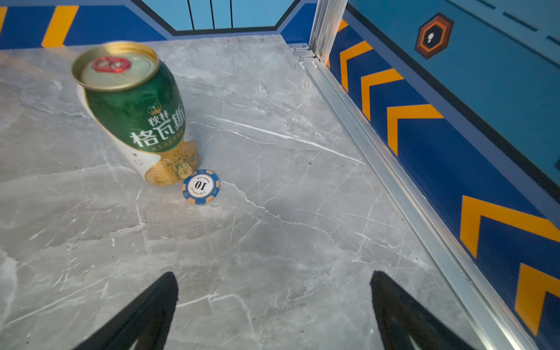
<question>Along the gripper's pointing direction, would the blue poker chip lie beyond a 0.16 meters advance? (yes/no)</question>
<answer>No.</answer>
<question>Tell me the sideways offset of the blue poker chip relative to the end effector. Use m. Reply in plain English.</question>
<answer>0.079 meters to the left to line up with the blue poker chip.</answer>
